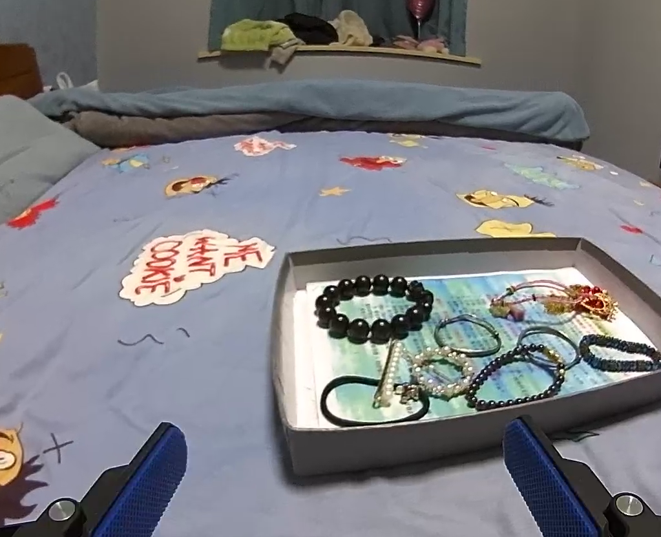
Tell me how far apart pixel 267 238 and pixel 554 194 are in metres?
0.495

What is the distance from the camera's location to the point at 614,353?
9.45 inches

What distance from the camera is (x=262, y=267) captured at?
0.376 m

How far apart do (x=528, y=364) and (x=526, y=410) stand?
0.274 feet

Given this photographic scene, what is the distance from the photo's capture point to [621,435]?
0.171 meters

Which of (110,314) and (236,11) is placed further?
(236,11)

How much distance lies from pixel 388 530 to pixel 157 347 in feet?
0.673

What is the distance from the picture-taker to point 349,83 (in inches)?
44.61

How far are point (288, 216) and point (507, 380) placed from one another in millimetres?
344

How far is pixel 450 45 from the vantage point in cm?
207.9

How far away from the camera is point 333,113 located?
3.614 feet

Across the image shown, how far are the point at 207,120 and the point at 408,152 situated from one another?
58.4 cm

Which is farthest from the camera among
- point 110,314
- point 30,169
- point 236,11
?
point 236,11

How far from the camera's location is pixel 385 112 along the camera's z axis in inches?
43.58

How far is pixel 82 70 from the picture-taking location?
1693mm

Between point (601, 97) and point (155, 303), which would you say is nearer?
point (155, 303)

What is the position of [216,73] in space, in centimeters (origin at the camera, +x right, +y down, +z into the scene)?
(-65.5, -113.2, 202.9)

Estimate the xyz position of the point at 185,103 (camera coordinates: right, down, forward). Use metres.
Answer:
(-0.429, -0.498, 1.061)

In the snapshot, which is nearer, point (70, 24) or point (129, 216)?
point (129, 216)

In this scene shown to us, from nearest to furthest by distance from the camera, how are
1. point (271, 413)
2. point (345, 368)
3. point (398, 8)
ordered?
1. point (271, 413)
2. point (345, 368)
3. point (398, 8)

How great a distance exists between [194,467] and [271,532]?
57mm

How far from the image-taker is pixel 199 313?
1.013 ft

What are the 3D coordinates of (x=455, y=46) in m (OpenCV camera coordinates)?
(0.726, -1.357, 2.043)
